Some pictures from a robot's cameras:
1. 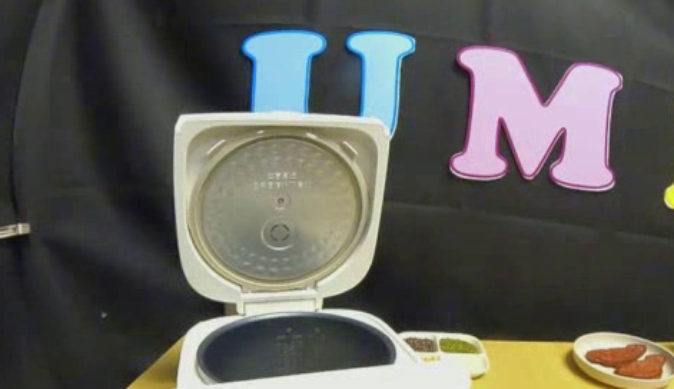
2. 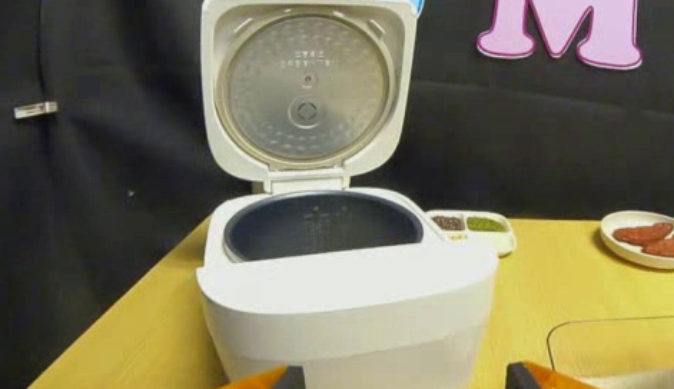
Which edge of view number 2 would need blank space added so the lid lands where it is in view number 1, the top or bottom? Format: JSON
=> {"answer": "top"}
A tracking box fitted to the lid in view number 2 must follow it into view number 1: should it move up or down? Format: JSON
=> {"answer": "down"}
